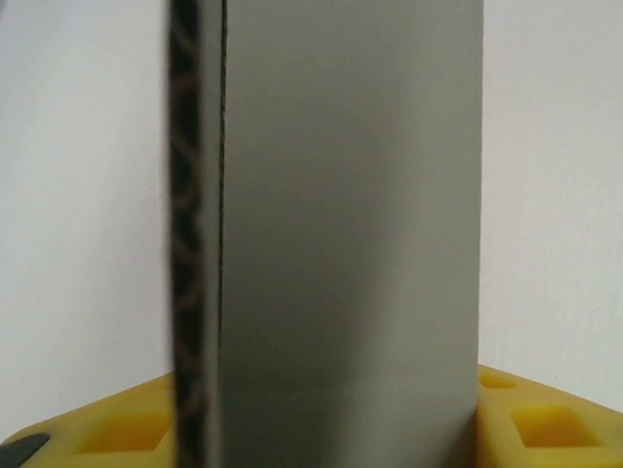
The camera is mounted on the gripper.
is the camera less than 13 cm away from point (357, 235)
yes
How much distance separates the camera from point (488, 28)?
24.0 cm
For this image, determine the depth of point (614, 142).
20.8 cm
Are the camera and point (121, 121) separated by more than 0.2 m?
yes
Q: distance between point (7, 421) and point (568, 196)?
35.2 cm
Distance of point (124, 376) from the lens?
27.3 cm
